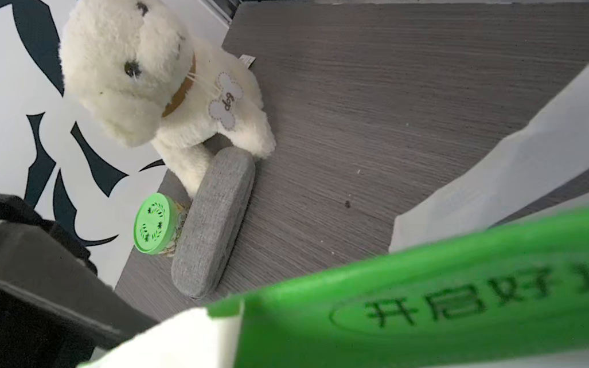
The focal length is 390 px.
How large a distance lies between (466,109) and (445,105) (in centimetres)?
1.6

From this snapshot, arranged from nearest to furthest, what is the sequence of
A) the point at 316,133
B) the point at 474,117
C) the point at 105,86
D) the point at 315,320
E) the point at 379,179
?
1. the point at 315,320
2. the point at 105,86
3. the point at 474,117
4. the point at 379,179
5. the point at 316,133

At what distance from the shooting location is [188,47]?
1.064ft

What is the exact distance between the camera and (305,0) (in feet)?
1.610

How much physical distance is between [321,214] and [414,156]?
92mm

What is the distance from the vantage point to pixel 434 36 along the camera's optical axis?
0.369m

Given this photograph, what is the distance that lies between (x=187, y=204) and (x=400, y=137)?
254 mm

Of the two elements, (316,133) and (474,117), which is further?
(316,133)

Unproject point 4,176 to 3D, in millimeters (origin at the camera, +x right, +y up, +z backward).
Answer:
(-364, 9, -427)

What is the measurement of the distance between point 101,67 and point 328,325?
0.293 meters

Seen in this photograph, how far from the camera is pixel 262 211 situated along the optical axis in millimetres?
411

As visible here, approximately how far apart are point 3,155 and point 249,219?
0.315 metres

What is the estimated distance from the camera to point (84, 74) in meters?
0.292

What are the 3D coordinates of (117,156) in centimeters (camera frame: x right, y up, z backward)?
(-26.4, 3.9, -53.4)

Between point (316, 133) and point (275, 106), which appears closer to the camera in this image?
point (316, 133)

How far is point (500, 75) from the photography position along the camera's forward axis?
0.330m

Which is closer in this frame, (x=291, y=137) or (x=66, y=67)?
(x=66, y=67)

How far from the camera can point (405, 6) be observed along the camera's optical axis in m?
0.392

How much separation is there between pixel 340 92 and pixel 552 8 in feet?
0.541

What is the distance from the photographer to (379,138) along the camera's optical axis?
0.367 m

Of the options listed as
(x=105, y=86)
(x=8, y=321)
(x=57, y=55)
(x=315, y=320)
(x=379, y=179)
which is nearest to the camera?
(x=315, y=320)

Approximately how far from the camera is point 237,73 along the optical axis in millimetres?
411

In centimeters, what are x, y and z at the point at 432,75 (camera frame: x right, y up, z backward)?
(11.4, 8.7, -35.8)
